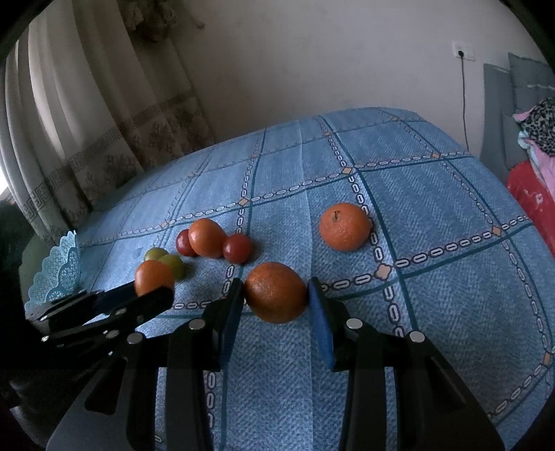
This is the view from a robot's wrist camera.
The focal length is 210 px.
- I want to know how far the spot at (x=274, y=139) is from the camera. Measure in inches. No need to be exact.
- 15 inches.
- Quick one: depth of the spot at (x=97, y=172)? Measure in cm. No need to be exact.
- 48 centimetres.
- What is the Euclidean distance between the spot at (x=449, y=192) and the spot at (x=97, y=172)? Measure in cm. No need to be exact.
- 82 centimetres.
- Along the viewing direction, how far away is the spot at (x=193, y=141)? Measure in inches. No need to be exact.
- 41 inches.
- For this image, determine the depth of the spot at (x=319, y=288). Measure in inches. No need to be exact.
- 4 inches.
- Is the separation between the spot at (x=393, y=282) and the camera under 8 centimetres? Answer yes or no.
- No.
